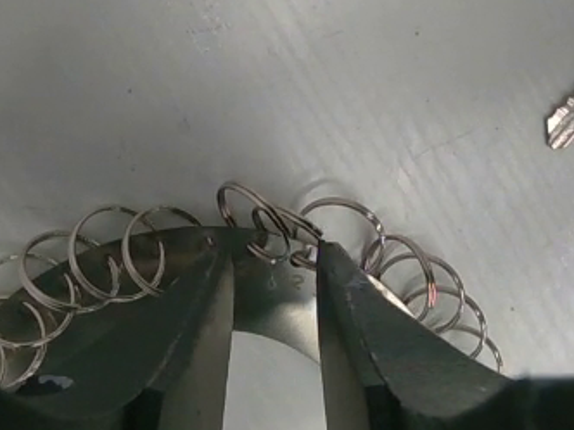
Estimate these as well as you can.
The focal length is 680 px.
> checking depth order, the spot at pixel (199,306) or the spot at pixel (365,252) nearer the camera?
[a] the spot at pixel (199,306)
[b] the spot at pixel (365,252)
a
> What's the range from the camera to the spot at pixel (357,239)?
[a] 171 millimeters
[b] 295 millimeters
a
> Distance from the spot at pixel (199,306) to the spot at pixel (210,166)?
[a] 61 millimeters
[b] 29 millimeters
a
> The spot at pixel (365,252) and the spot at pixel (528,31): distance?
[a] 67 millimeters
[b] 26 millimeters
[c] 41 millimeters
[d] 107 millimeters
a
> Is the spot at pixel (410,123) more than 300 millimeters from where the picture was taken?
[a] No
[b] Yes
a
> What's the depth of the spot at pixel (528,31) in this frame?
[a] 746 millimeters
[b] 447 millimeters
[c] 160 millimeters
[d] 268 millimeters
c
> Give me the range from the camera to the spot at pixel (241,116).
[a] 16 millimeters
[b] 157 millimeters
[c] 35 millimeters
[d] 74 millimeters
b
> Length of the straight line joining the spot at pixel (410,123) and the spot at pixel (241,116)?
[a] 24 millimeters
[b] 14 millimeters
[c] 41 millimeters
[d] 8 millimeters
c
